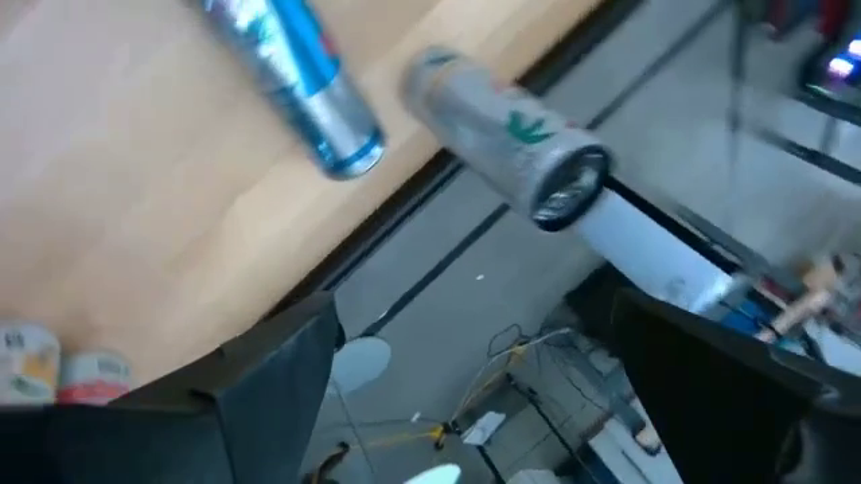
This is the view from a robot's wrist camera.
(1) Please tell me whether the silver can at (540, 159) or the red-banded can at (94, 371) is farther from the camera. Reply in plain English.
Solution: Of the silver can at (540, 159) and the red-banded can at (94, 371), the more distant from the viewpoint is the red-banded can.
